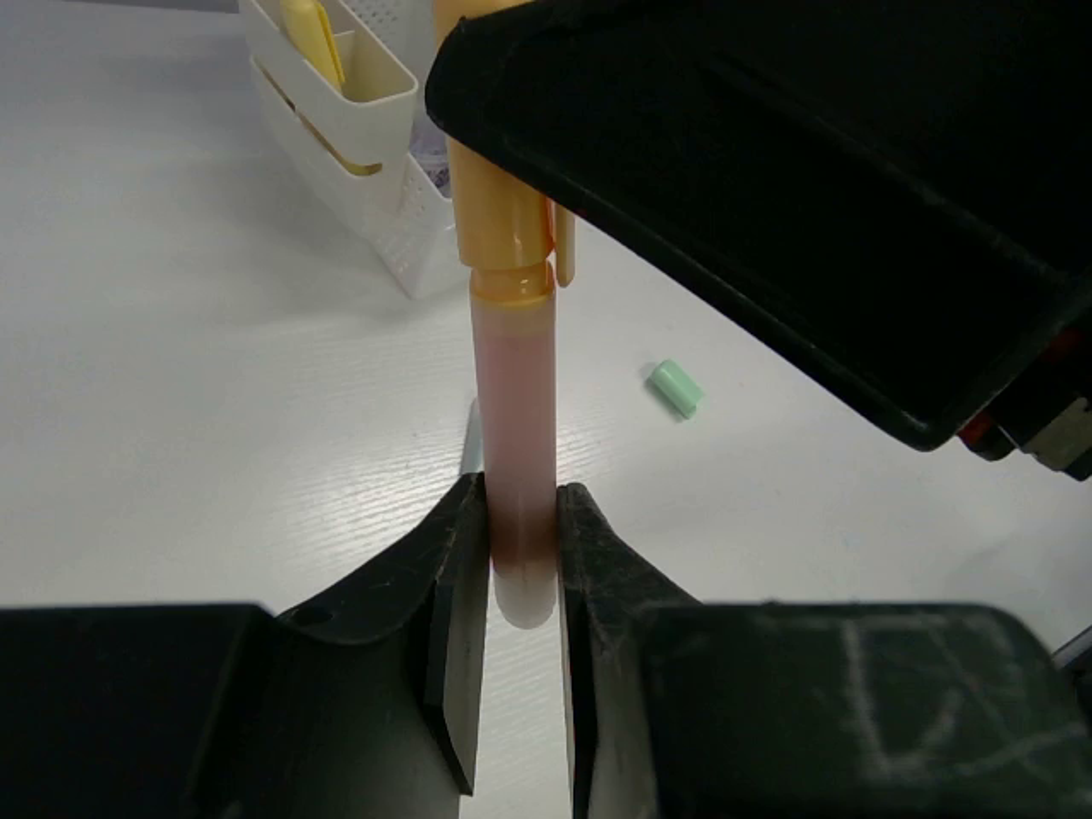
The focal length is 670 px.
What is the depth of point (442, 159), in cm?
46.7
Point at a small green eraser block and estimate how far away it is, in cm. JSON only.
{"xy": [674, 386], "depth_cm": 49.4}
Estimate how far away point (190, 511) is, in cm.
35.5
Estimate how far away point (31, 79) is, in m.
0.437
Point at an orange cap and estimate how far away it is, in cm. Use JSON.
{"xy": [504, 219], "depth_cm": 9.7}
